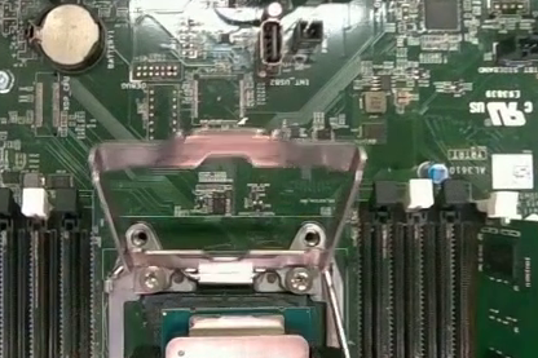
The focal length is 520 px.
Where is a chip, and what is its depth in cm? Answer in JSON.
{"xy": [441, 14], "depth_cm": 16.8}
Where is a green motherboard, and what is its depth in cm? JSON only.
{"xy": [473, 75], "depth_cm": 16.8}
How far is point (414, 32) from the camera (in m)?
0.169
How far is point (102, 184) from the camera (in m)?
0.168
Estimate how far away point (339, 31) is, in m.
0.170
